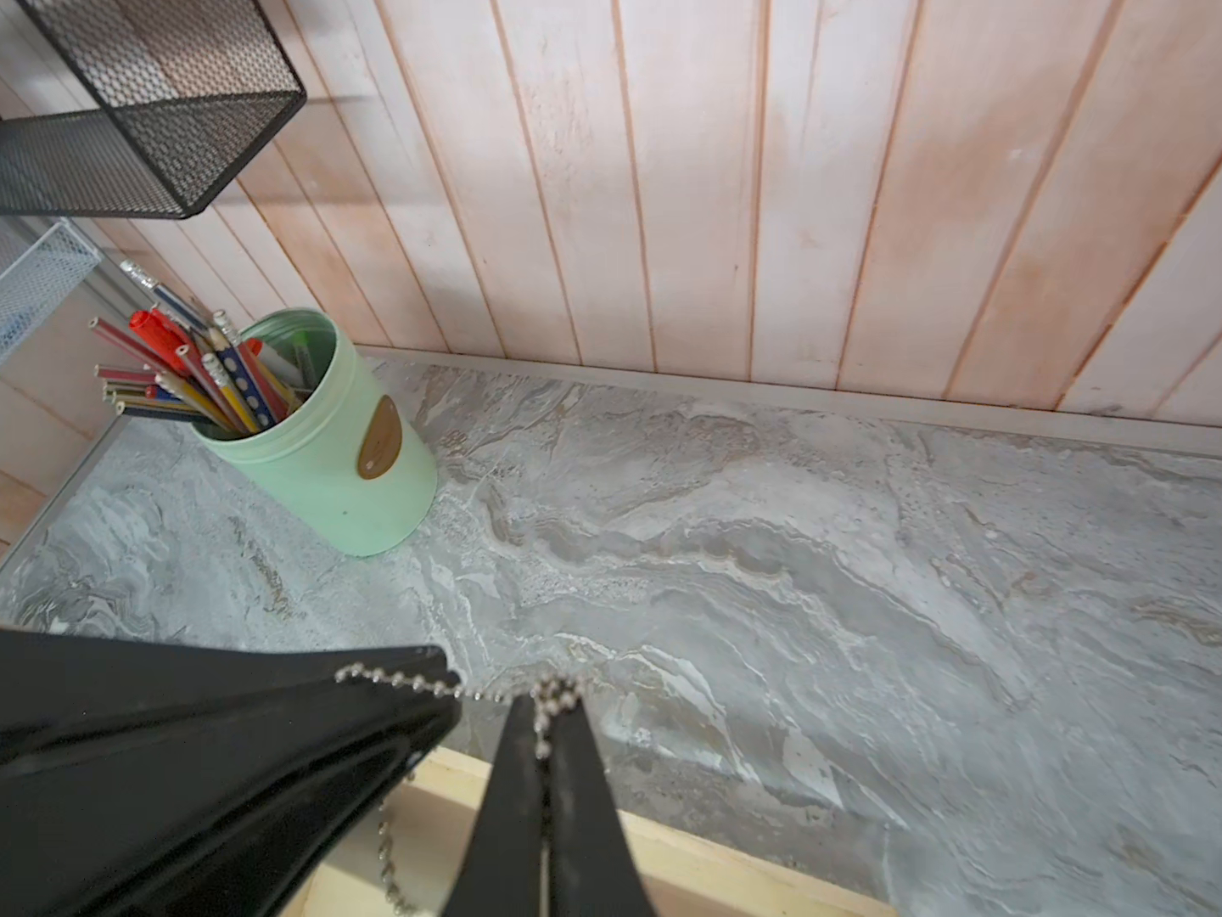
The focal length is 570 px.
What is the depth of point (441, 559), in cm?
43.7
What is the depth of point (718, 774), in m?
0.32
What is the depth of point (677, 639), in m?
0.36
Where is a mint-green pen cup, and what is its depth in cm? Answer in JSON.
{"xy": [323, 462], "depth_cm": 36.0}
